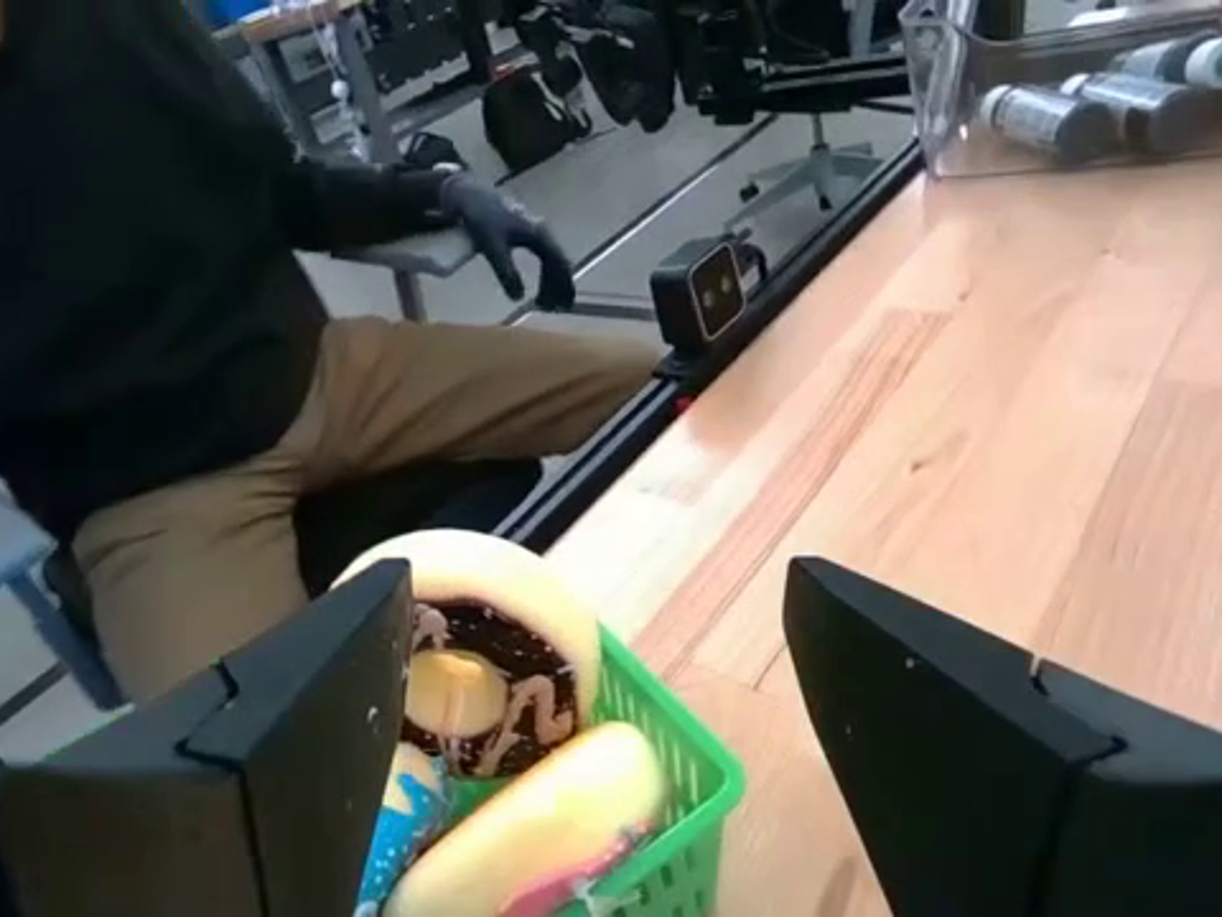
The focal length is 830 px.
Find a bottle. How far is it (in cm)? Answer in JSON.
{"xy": [1159, 113], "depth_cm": 47.5}
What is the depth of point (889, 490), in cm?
33.0
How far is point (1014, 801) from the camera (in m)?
0.064
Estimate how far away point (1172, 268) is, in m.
0.394
